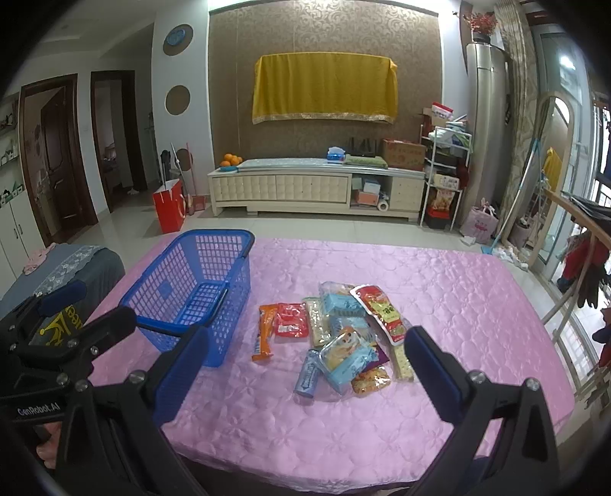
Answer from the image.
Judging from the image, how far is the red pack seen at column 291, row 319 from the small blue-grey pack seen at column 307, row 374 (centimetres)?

12.1 centimetres

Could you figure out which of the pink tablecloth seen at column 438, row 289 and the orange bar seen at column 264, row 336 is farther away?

the pink tablecloth

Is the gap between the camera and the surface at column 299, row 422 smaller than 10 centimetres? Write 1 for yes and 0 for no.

0

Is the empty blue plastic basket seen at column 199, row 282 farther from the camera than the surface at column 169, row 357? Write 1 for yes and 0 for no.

1

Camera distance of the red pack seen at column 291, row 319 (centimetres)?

41.6 centimetres

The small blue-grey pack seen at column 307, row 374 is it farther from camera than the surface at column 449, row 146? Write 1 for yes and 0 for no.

0

